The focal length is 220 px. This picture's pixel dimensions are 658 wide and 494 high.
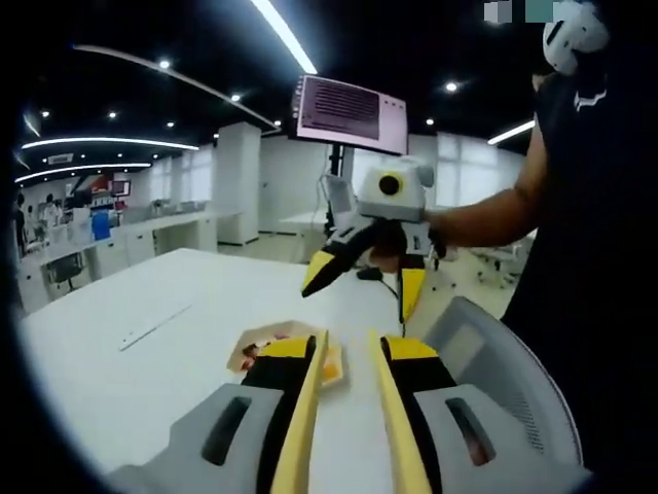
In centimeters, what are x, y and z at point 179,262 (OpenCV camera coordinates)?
(-79.0, 9.1, 81.1)

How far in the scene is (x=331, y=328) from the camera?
0.482 metres

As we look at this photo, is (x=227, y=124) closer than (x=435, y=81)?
No

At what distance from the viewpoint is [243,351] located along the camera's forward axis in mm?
345

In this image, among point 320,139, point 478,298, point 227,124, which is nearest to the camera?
point 320,139

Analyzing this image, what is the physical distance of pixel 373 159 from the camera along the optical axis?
445.0 cm

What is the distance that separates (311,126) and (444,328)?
85.2cm

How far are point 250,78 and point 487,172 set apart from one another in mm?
5116

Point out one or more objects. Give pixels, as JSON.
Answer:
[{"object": "smooth white worktop", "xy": [134, 381]}]

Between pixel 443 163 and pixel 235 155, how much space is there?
4.415m

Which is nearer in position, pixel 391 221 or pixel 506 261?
pixel 391 221

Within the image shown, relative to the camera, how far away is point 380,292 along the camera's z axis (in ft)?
2.228

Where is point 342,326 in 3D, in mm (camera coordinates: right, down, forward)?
(-5, 196, 490)

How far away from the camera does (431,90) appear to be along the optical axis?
2670 millimetres

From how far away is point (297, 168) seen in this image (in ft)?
15.110

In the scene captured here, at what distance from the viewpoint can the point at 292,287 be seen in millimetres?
694

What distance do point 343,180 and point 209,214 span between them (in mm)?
2854

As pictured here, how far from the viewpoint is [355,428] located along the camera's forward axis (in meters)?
0.223
